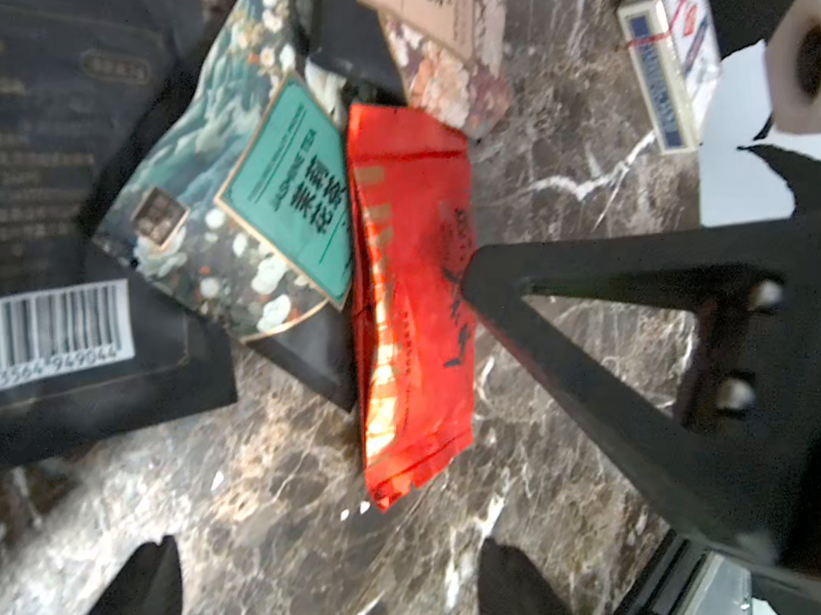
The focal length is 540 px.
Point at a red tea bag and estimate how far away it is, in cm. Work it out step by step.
Position in the image: (407, 155)
Opposite edges: (408, 108), (421, 484)
Size in pixels = sqrt((421 - 408)^2 + (484 - 108)^2) = 376 px
True size: about 10.7 cm
Depth = focal length * true size / size in pixels = 540 * 10.7 / 376 = 15.4 cm
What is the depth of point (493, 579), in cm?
8.8
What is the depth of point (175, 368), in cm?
12.0
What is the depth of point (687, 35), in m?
0.272
